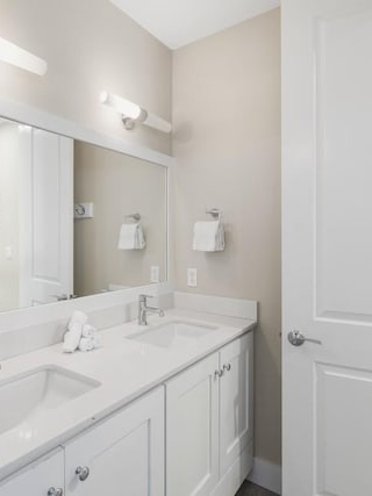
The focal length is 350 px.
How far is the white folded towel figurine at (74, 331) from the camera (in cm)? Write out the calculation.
Edges: (81, 310), (67, 353)
Physical span ≈ 18.2 cm
Span in pixels = sqrt((81 - 67)^2 + (353 - 310)^2) = 45 px
Depth = focal length * physical span / span in pixels = 350 * 18.2 / 45 = 141.6 cm
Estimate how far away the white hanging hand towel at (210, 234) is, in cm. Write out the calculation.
Edges: (192, 236), (224, 236)
Physical span ≈ 18.3 cm
Span in pixels = 224 - 192 = 32 px
Depth = focal length * physical span / span in pixels = 350 * 18.3 / 32 = 200.2 cm
